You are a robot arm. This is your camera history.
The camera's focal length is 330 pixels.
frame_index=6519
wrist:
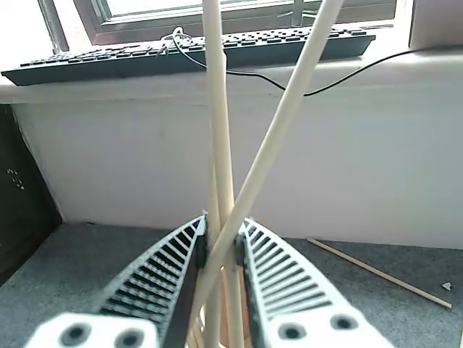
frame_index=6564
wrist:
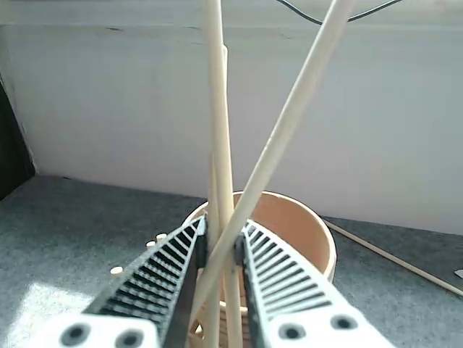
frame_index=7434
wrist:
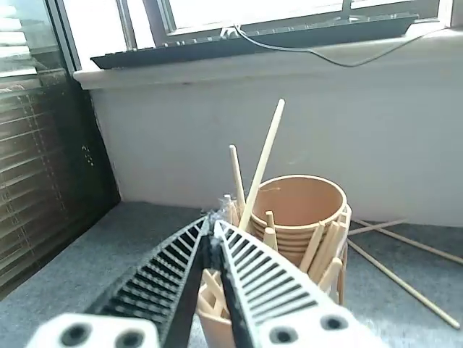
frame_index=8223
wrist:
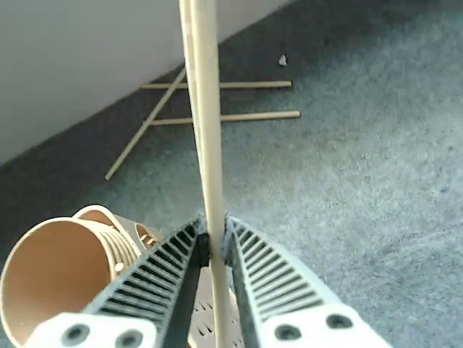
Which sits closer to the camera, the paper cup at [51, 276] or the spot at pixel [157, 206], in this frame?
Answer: The paper cup at [51, 276]
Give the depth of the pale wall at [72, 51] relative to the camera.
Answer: 353mm
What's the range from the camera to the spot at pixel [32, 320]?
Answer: 191mm
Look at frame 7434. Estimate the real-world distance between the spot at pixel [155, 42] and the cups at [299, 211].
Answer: 600mm
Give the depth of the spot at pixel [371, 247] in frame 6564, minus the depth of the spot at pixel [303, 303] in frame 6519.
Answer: 310mm
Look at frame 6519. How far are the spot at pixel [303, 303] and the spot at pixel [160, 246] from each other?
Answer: 51mm
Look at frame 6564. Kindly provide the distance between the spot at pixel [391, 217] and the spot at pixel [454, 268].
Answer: 89mm
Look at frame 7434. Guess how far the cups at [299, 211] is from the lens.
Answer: 295mm
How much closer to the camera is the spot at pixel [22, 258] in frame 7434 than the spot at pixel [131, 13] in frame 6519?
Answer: 133mm
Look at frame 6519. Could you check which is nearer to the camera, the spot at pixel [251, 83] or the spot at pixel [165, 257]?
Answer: The spot at pixel [165, 257]
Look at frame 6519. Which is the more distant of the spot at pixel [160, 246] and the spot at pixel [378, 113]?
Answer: The spot at pixel [378, 113]
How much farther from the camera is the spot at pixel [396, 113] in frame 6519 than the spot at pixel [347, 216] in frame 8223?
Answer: 63mm
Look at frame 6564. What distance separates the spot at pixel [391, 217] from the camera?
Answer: 429mm
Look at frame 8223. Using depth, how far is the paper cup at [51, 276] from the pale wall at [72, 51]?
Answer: 250mm
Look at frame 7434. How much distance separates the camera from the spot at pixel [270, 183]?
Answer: 285mm
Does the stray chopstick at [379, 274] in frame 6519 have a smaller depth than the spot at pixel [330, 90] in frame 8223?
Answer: No
